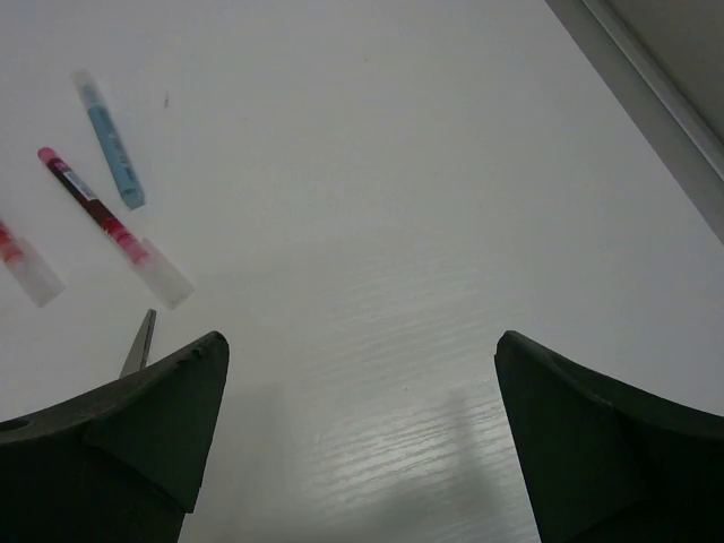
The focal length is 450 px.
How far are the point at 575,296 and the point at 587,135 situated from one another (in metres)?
0.11

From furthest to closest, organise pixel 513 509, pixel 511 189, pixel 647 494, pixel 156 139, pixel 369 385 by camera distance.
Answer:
pixel 156 139 > pixel 511 189 > pixel 369 385 > pixel 513 509 > pixel 647 494

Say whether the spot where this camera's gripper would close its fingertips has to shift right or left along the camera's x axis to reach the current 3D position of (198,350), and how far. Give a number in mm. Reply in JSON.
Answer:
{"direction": "left", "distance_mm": 45}

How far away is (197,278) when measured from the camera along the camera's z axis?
22.7 centimetres

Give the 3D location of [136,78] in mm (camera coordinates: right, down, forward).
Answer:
(-157, -133, 300)

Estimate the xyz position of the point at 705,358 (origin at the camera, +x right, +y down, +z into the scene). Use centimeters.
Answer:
(14.9, 3.7, 19.4)

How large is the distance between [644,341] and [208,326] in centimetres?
20.2

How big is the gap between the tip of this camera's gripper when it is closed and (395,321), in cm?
6.4

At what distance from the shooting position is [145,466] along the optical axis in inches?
3.64

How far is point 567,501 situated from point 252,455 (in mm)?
131

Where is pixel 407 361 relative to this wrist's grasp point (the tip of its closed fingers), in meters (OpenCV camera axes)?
(0.020, 0.016, 0.053)

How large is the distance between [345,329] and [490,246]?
8.5cm

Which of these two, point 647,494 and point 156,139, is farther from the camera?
point 156,139

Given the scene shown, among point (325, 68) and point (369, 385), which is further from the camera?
point (325, 68)

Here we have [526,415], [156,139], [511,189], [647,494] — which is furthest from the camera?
[156,139]

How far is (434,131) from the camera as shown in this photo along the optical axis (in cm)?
26.3

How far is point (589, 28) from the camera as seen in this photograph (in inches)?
12.04

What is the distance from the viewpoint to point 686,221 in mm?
227

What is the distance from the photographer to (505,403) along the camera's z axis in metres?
0.14

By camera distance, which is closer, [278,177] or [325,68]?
[278,177]

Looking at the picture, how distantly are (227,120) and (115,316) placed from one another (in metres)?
0.14

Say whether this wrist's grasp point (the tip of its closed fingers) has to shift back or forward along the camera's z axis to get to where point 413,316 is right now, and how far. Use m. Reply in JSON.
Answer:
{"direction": "forward", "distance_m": 0.063}

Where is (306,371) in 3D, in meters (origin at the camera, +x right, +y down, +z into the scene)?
(-0.028, 0.044, 0.202)

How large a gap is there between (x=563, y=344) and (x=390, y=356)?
7.9 centimetres

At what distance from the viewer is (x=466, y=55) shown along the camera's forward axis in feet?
0.96

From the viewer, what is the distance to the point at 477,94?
27.5 centimetres

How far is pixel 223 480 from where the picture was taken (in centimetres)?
18.2
